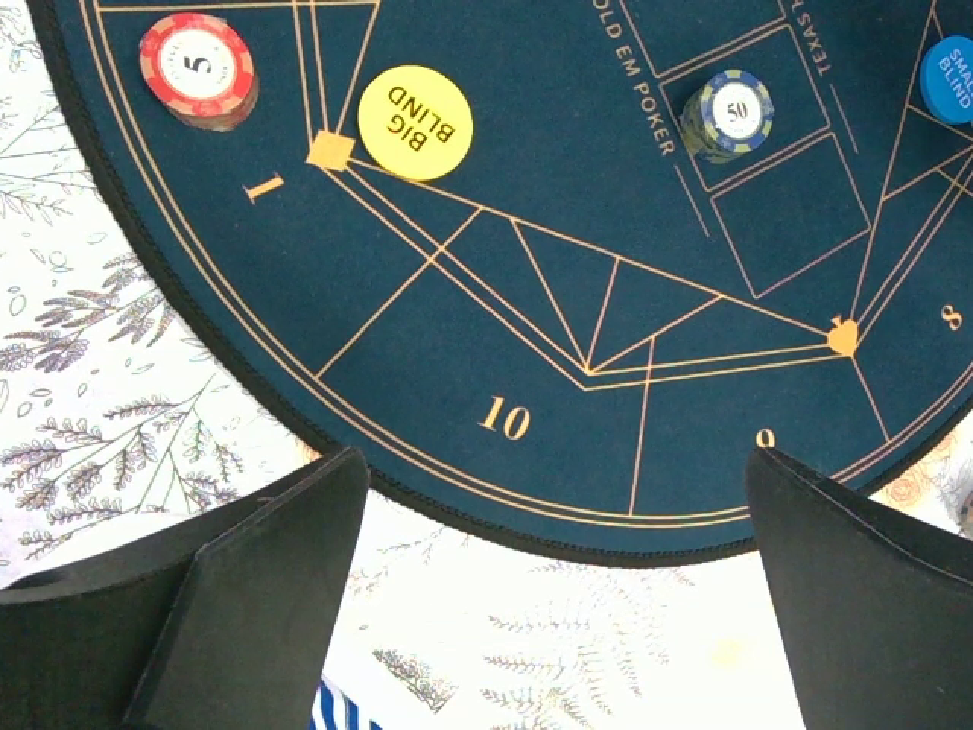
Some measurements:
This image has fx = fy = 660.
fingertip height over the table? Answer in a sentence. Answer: I'd estimate 6.8 in.
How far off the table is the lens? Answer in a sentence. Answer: It's 12.4 in up.
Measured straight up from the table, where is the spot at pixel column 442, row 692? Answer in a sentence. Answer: It's 0.0 in up.
